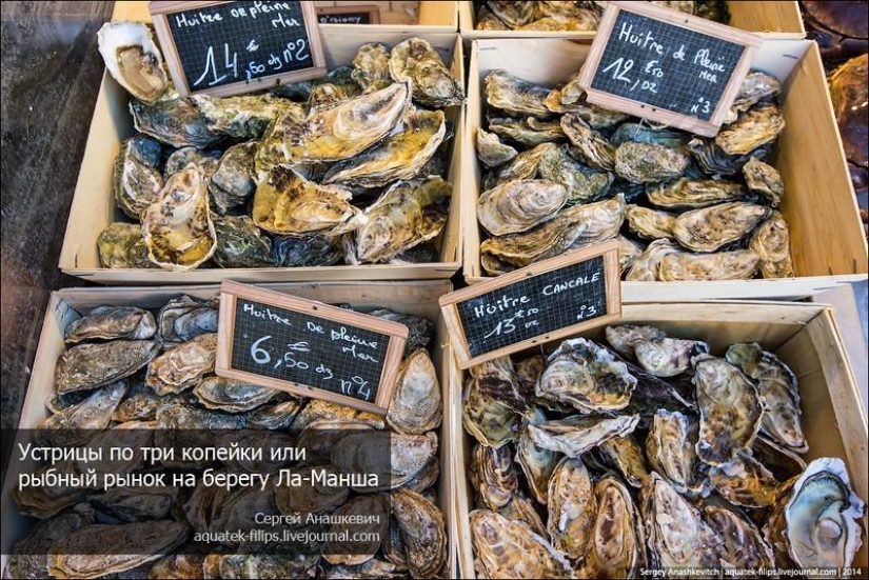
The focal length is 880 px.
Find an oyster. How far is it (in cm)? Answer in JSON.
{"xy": [344, 126], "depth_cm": 68.5}
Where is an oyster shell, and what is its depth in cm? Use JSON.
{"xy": [394, 153], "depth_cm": 69.9}
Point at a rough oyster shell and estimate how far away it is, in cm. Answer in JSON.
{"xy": [725, 410], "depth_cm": 67.5}
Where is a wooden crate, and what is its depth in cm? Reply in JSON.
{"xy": [107, 213], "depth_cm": 77.4}
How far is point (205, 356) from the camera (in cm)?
68.4
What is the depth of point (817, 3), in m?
0.904
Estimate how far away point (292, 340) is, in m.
0.643
